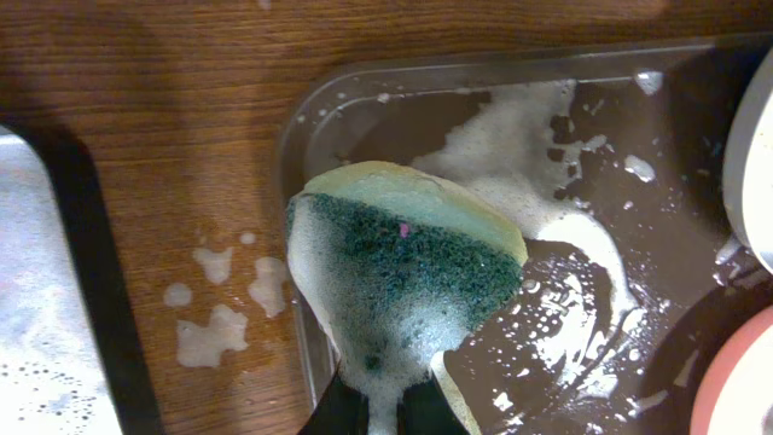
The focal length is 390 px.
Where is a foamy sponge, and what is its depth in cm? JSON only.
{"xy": [406, 254], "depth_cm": 7.3}
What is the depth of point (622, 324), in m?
0.236
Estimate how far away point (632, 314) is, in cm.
23.6
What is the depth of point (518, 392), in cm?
23.7
